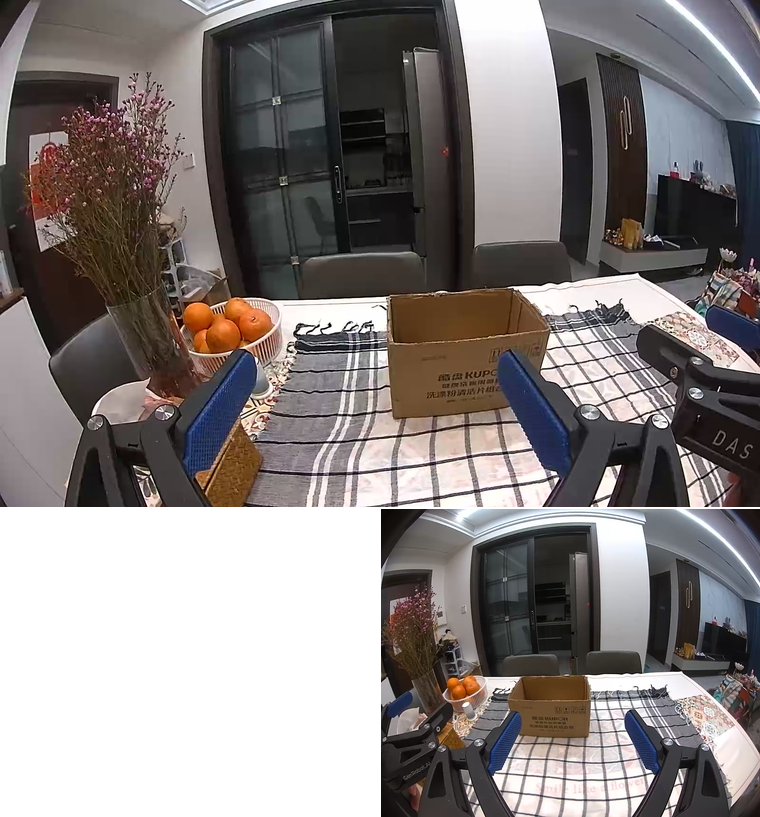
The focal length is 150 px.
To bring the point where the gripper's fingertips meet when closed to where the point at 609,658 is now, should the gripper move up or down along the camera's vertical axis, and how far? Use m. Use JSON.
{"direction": "up", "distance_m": 0.123}

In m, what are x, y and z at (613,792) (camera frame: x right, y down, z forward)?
(0.097, 0.291, 0.253)

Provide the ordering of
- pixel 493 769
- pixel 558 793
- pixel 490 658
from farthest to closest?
1. pixel 490 658
2. pixel 558 793
3. pixel 493 769

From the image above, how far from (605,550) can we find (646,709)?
1.598m

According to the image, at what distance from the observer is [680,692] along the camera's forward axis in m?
0.621

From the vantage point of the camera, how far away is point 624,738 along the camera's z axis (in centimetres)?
41.4

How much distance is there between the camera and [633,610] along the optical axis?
1.439 metres

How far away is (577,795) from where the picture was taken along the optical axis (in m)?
0.255

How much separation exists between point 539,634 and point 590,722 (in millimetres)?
3322

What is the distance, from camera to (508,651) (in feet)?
5.822

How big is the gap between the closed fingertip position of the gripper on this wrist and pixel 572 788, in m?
0.287

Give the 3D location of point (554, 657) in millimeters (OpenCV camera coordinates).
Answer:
(-109, -85, 852)

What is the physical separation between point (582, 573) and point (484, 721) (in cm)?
177.5

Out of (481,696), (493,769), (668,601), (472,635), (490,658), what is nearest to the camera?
(493,769)

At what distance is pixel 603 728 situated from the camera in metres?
0.464

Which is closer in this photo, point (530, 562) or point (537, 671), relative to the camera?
point (537, 671)

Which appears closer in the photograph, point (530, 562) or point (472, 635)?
point (530, 562)

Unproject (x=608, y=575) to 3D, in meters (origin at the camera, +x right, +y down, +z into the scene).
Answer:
(0.385, -1.040, 1.279)

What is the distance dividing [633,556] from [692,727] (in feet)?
5.651

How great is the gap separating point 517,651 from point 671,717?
1.766 meters

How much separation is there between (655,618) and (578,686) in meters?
3.531

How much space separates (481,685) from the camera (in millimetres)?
683

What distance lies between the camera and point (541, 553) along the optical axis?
2486 mm

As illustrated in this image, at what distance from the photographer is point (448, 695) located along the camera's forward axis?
548mm

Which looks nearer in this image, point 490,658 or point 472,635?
point 472,635

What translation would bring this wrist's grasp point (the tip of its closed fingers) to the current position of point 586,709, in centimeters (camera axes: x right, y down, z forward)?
(3.5, 6.2, 25.0)

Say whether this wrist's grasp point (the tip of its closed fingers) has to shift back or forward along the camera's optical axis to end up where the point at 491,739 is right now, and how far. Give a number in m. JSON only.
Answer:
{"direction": "back", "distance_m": 0.053}
